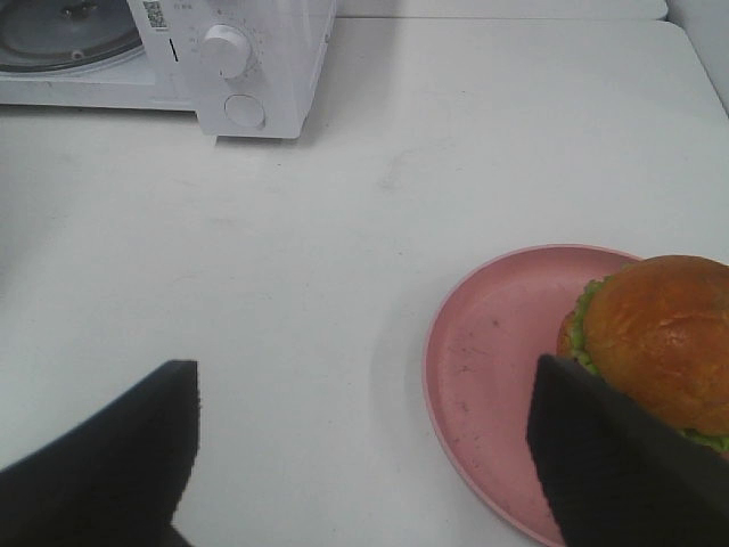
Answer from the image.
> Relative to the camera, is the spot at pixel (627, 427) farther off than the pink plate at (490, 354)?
no
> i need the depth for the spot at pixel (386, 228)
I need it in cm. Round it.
Looks like 47 centimeters.
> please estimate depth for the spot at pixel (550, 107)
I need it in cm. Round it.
57 centimeters from the camera.
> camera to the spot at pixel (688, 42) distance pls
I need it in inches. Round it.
About 25 inches.
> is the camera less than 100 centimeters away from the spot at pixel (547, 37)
yes
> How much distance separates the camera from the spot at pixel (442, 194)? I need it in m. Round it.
I'd say 0.49 meters.
